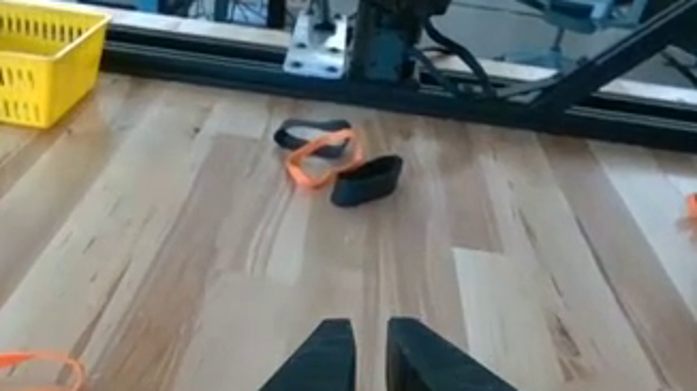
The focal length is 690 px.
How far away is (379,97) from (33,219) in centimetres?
30.5

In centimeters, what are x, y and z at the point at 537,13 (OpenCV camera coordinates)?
(81.2, -78.1, 307.8)

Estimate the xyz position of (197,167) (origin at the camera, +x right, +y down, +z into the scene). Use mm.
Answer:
(-100, -18, 457)

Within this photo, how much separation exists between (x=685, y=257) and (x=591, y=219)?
0.202 feet

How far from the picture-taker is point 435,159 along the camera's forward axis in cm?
52.2

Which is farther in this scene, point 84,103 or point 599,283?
point 84,103

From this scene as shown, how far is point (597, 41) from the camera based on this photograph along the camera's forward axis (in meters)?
3.258

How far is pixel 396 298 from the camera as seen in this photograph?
0.364 meters

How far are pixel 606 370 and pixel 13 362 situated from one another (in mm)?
272

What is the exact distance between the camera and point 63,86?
47.7 centimetres

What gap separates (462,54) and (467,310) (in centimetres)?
32.3

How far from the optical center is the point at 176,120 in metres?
0.516

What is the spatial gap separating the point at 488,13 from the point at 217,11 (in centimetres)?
138.1

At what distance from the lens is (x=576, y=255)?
0.428m

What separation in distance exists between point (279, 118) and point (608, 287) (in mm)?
274

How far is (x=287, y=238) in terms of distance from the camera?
39.9 centimetres

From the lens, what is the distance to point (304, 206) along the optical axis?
17.09 inches

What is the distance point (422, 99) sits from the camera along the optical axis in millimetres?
588

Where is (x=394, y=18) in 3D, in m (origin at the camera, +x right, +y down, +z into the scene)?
(0.036, -0.140, 0.562)

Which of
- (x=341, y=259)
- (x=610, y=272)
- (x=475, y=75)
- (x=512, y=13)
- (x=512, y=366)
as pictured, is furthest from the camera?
(x=512, y=13)

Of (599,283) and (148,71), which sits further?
(148,71)

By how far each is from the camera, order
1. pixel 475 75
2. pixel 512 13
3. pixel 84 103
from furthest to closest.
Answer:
pixel 512 13 > pixel 475 75 > pixel 84 103
